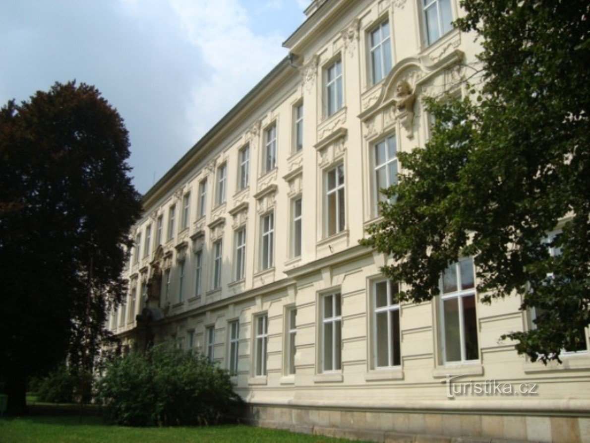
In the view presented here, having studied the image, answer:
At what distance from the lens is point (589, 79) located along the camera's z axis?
6.41 meters

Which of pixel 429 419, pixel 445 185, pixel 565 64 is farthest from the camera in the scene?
pixel 429 419

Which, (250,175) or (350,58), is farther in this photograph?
(250,175)

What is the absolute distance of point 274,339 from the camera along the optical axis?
69.3ft

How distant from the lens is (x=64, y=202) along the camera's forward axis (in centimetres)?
2683

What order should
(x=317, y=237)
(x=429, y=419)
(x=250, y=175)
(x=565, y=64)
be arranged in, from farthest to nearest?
(x=250, y=175), (x=317, y=237), (x=429, y=419), (x=565, y=64)

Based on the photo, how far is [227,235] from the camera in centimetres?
2691

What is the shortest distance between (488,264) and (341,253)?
8954 millimetres

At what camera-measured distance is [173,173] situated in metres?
35.5

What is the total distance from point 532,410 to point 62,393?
35.4 metres

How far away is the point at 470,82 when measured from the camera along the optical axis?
13.9 m

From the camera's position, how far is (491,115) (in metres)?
8.02

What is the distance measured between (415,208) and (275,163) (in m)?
15.0

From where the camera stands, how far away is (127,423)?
68.3 ft

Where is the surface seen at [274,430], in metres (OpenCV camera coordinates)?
(-0.64, 6.54, 18.14)

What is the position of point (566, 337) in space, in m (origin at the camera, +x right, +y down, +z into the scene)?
(3.16, 1.35, 6.75)

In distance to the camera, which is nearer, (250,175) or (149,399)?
(149,399)

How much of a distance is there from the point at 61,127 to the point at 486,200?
79.7ft

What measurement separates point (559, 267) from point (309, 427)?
1209 centimetres

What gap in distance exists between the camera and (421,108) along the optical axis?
608 inches

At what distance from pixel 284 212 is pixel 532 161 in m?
14.9

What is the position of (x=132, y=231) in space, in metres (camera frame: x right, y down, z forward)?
(-12.09, 0.77, 43.09)

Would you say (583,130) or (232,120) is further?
(232,120)
